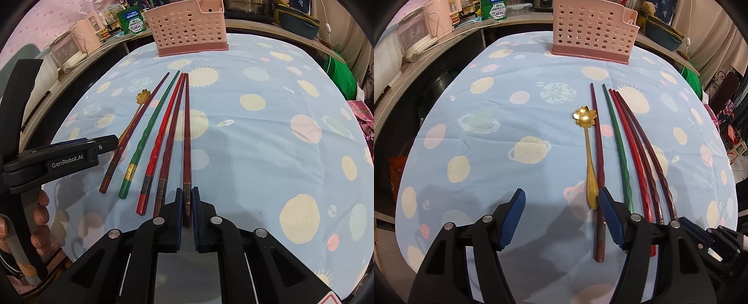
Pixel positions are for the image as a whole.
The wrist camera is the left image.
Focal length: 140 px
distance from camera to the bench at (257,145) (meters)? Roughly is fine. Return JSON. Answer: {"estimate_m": 0.14}
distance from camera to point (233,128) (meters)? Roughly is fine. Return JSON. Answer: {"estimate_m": 0.15}
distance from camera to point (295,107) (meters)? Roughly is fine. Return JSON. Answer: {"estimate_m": 0.15}
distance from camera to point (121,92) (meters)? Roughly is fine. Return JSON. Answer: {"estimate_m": 0.25}
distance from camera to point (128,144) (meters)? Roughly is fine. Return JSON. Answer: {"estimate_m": 0.17}
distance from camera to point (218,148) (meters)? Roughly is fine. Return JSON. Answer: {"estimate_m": 0.15}
